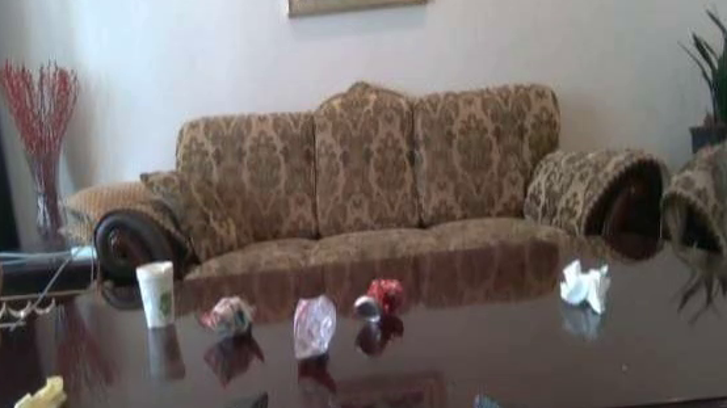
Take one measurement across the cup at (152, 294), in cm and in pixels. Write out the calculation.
Actual size ≈ 6.3 cm
Opposite edges: (141, 296), (173, 293)
Apparent size = √((173 - 141)² + (296 - 293)²) = 32 px
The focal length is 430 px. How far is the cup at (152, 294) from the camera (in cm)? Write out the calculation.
Depth = focal length · actual size / apparent size = 430 · 6.3 / 32 = 84.7 cm
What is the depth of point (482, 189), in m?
2.21
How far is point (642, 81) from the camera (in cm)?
249.4
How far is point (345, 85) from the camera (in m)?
2.55
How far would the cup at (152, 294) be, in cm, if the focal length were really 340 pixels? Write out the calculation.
Depth = focal length · actual size / apparent size = 340 · 6.3 / 32 = 66.9 cm
